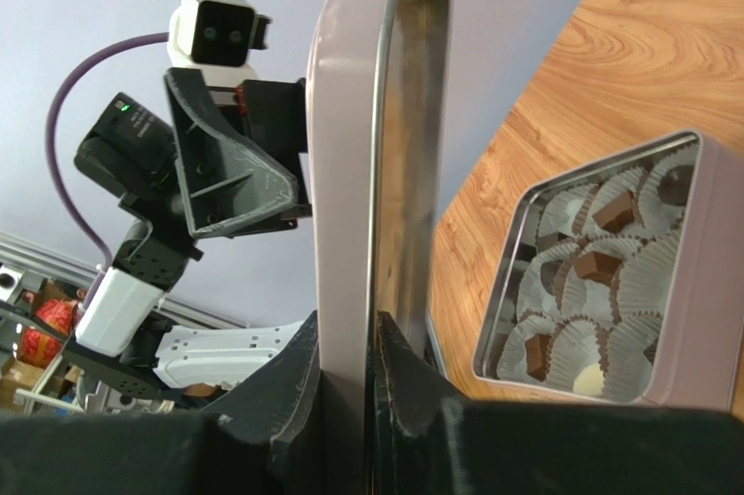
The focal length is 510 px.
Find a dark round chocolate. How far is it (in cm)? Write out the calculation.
Pixel: (673, 186)
Edge pixels: (672, 205), (677, 166)
Size in pixels = sqrt((677 - 672)^2 + (205 - 166)^2) = 39 px
Real size ≈ 2.7 cm
Depth = focal length * real size / size in pixels = 510 * 2.7 / 39 = 35.3 cm
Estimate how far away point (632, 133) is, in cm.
45.0
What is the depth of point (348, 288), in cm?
9.8
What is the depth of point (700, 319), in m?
0.283
